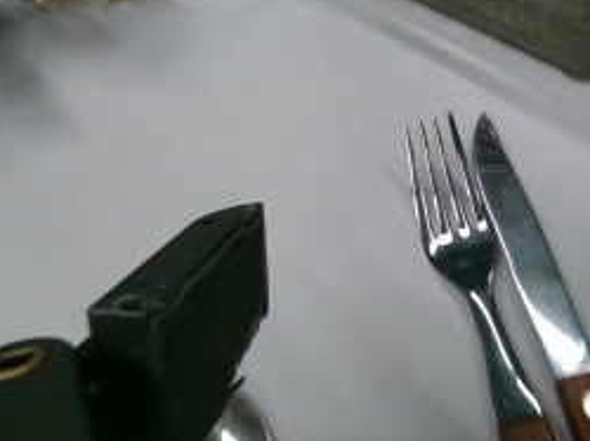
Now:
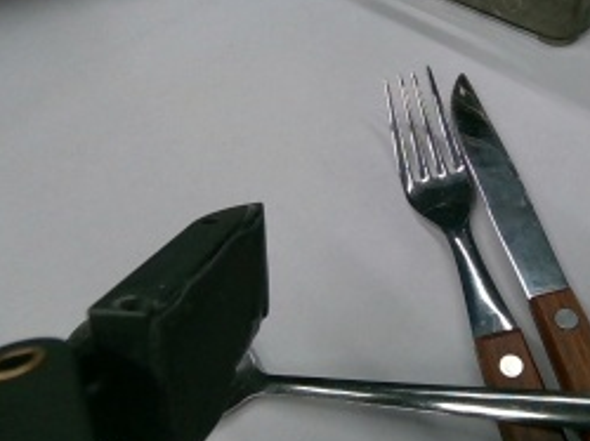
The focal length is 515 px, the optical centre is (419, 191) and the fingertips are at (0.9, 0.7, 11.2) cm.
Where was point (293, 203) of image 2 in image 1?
[307, 253]
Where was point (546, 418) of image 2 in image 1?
out of view
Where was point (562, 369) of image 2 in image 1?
out of view
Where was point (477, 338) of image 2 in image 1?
[501, 424]
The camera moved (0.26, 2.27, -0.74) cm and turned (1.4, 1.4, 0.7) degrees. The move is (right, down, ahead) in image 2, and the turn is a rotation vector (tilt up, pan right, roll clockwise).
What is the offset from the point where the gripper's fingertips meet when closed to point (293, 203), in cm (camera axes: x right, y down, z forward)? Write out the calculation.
In image 1: (307, 253)
Lens distortion: small
With the camera's turn undone = (307, 253) rotated by (-1.4, -1.4, -0.7) degrees = (294, 268)
Parallax in y = 268 - 203 = 65 px
Pixels from centre = 268 - 191 = 77 px
Depth = (focal length * move down - pixels from centre * move ahead) / parallax = (515 * 2.27 - 77 * (-0.74)) / 65 = (1169.05 - (-56.98)) / 65 = 1226.03 / 65 = 18.9 cm
Right of the camera = (x - centre x) * depth / focal length = (293 - 419) * 18.9 / 515 = -4.6 cm
Down from the camera = (y - centre y) * depth / focal length = (203 - 191) * 18.9 / 515 = 0.4 cm
Offset = (right, down, depth) - fingertips = (-4.6, 0.4, 18.9) - (0.9, 0.7, 11.2) = (-5.5, -0.3, 7.7) cm
Between the fingers? no
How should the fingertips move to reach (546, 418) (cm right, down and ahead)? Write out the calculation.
In image 1: out of view, so can't triangulate
Depth by eye: about 11.8 cm
Right of the camera = (x - centre x) * depth / focal length = (546 - 419) * 11.8 / 515 = 2.9 cm
Down from the camera = (y - centre y) * depth / focal length = (418 - 191) * 11.8 / 515 = 5.2 cm
Offset = (right, down, depth) - fingertips = (2.9, 5.2, 11.8) - (0.9, 0.7, 11.2) = (2.0, 4.5, 0.6) cm
Between the fingers? no
